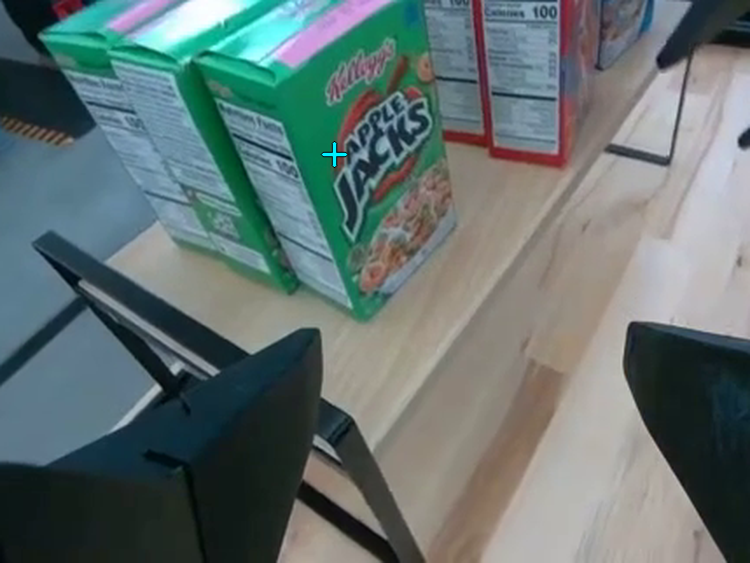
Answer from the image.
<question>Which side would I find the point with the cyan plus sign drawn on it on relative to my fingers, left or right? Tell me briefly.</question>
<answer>Left, judging by the image.</answer>
